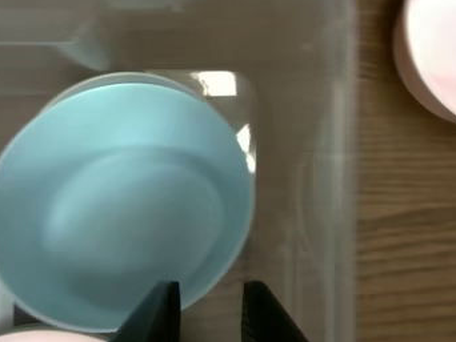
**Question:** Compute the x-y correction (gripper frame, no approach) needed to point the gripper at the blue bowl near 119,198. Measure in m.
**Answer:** 0.044 meters to the left / 0.046 meters down.

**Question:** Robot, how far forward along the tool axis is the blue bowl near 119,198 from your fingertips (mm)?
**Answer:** ~122 millimeters.

